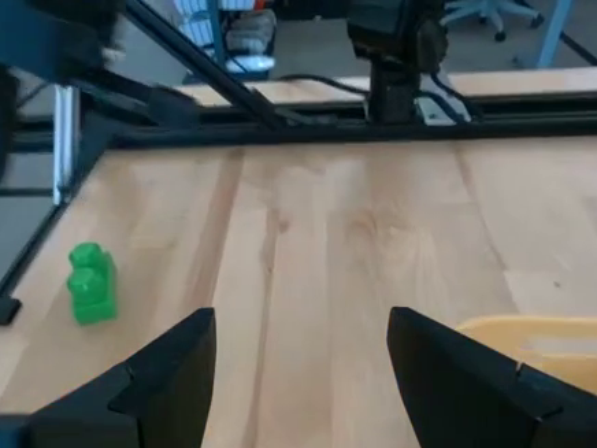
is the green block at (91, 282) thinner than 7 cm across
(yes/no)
Yes
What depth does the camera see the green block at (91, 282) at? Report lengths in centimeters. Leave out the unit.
33.1
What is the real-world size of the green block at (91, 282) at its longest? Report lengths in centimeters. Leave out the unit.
6.3
